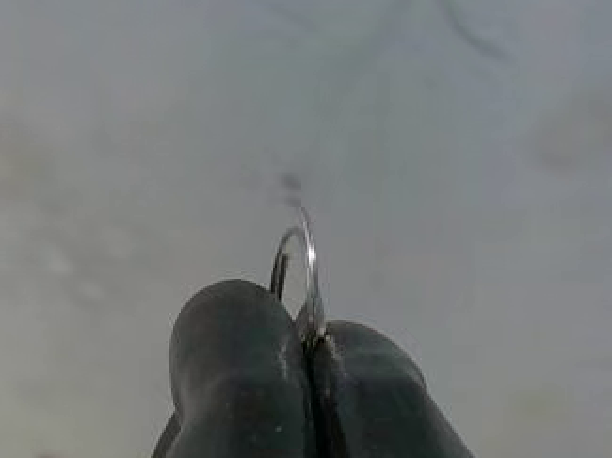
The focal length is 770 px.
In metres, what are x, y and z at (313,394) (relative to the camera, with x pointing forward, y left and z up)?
(0.076, -0.001, -0.016)

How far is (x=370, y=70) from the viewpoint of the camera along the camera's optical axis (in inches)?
16.63

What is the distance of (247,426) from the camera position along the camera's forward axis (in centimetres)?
6.7

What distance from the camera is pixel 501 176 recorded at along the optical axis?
0.454 metres

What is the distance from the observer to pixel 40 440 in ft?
1.572

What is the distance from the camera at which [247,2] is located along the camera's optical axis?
0.403 meters

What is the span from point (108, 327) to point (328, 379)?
0.405 metres

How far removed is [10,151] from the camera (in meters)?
0.416

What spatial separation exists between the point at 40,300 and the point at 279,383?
407 mm

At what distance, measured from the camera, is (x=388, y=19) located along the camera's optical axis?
1.358 ft

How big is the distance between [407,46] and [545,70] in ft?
0.253

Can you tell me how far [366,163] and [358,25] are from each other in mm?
73

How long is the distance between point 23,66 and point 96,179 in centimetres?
7.0

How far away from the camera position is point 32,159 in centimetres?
41.9

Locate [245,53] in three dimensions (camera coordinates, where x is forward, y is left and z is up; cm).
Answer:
(41.2, 3.2, 9.1)

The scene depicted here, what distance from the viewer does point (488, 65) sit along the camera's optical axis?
0.429m

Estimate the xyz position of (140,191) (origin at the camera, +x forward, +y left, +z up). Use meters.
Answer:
(0.432, 0.093, 0.021)
